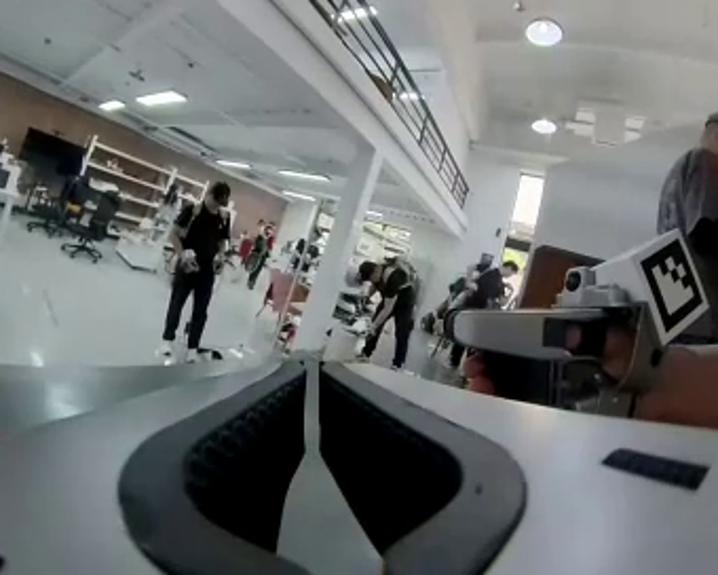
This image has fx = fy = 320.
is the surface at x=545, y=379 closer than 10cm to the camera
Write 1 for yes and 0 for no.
0

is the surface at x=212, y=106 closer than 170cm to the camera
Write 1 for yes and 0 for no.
0

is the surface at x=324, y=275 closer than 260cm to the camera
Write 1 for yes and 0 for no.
0

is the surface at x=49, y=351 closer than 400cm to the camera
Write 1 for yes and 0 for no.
1

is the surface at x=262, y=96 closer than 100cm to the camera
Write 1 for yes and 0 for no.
0

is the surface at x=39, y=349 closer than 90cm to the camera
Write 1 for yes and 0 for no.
0

